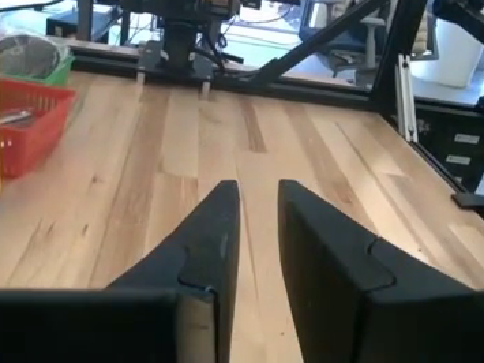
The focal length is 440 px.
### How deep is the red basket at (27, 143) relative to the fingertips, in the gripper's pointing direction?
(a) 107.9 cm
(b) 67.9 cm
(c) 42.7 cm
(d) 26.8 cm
d

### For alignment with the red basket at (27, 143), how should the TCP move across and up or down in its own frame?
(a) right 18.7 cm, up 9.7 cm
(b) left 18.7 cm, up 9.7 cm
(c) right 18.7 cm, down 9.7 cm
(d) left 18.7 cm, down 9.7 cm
d

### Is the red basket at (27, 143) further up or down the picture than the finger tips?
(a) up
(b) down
a

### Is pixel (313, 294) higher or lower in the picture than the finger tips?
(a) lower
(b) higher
a

